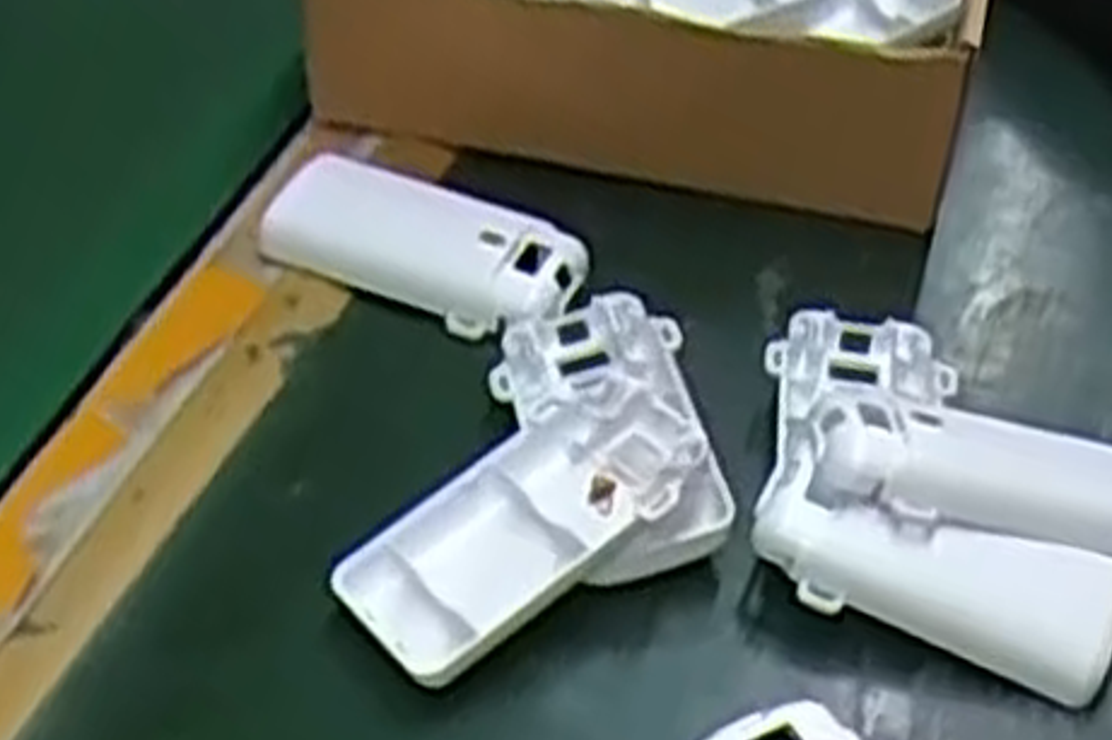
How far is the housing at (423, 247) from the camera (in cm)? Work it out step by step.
Edge pixels: (271, 201), (570, 302)
True size: about 9.4 cm
Size in pixels = sqrt((570 - 271)^2 + (302 - 201)^2) = 316 px
Focal length: about 1740 px
Distance from the camera = focal length * true size / size in pixels = 1740 * 9.4 / 316 = 51.8 cm
